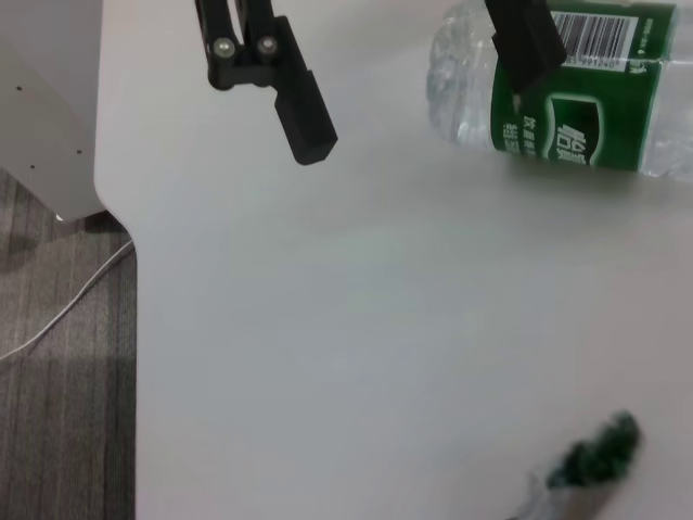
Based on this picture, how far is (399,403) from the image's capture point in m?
0.239

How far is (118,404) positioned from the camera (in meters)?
1.335

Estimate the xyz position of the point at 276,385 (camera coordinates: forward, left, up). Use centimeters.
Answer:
(25.7, 2.8, -4.9)

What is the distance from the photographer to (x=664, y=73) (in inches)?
8.69

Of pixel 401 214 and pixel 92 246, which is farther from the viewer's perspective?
pixel 92 246

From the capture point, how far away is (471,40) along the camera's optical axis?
0.250m

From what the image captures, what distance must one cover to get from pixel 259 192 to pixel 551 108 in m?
0.141

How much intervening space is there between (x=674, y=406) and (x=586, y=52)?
122 millimetres

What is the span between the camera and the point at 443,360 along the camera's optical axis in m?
0.243

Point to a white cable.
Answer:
(76,297)

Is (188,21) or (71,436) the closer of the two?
(188,21)

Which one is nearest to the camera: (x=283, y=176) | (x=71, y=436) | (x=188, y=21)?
(x=283, y=176)

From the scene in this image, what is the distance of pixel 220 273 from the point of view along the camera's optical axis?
0.966 feet

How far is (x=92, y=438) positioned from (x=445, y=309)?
122.7cm

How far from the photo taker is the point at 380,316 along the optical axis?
260 millimetres

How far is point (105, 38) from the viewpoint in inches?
16.39

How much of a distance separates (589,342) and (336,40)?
214mm

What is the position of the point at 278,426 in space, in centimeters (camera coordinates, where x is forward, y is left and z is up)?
(24.8, 2.6, -6.3)
